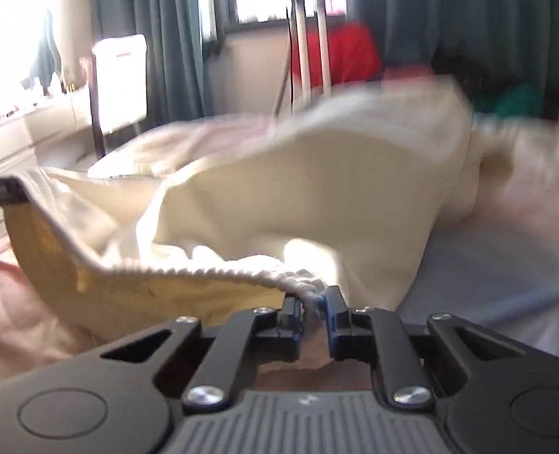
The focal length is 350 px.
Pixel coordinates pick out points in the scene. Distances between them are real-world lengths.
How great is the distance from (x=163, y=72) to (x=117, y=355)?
1977 mm

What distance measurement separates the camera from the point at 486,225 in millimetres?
344

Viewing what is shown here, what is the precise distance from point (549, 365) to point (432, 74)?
1565mm

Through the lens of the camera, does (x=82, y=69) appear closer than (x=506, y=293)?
No

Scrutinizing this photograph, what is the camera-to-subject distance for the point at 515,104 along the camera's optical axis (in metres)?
1.003

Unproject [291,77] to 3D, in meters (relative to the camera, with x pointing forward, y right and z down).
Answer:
(1.369, 0.040, -0.616)

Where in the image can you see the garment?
(328,181)

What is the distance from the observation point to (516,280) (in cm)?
26.3

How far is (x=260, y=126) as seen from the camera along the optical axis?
675 millimetres

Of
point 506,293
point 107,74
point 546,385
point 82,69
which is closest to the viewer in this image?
point 546,385

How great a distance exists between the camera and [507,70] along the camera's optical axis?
1.314m

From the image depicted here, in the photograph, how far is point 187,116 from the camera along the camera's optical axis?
6.010 ft

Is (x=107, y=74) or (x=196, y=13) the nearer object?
(x=107, y=74)

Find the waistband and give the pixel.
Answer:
(219, 270)

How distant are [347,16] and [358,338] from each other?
65.24 inches

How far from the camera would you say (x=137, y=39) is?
1.270m

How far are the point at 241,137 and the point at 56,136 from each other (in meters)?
1.066

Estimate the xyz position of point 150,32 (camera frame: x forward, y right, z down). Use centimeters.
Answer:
(168.5, -75.7, -108.4)

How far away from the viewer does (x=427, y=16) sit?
1.313 metres
